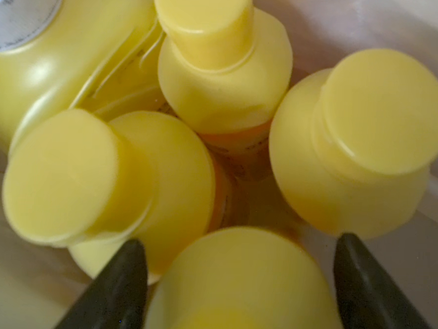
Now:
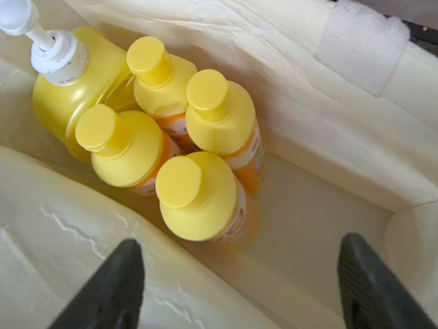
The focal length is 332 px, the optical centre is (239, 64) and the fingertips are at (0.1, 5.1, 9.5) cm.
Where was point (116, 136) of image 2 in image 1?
[118, 198]
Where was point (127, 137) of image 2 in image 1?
[144, 196]
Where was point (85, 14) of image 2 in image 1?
out of view
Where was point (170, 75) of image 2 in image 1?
[248, 49]
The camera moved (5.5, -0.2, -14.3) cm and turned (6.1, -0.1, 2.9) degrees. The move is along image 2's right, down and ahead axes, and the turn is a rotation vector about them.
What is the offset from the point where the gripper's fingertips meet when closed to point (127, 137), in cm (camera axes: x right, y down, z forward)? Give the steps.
Same point in image 1: (144, 196)
Lens distortion: small
Corrected for the turn = (144, 196) rotated by (-6.1, 0.1, -2.9) degrees = (148, 244)
Parallax in y = 244 - 137 = 107 px
Pixels from centre = 244 - 64 = 180 px
Depth = (focal length * move down - pixels from centre * move ahead) / parallax = (332 * (-0.2) - 180 * (-14.3)) / 107 = (-66.4 - (-2574)) / 107 = 2507.6 / 107 = 23.4 cm
Right of the camera ≈ -7.9 cm
Down from the camera ≈ 4.8 cm
From the fingertips = (right, down, depth) - fingertips = (-7.9, 4.8, 23.4) - (0.1, 5.1, 9.5) = (-8.0, -0.3, 13.9) cm
Would the fingertips close on that exact spot? no
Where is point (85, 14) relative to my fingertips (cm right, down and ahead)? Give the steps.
Same point in image 1: out of view, so can't triangulate
Estimated depth ≈ 29.3 cm
Right of the camera ≈ -13.6 cm
Down from the camera ≈ -4.1 cm
From the fingertips = (right, down, depth) - fingertips = (-13.6, -4.1, 29.3) - (0.1, 5.1, 9.5) = (-13.7, -9.2, 19.8) cm
Would the fingertips close on that exact spot? no
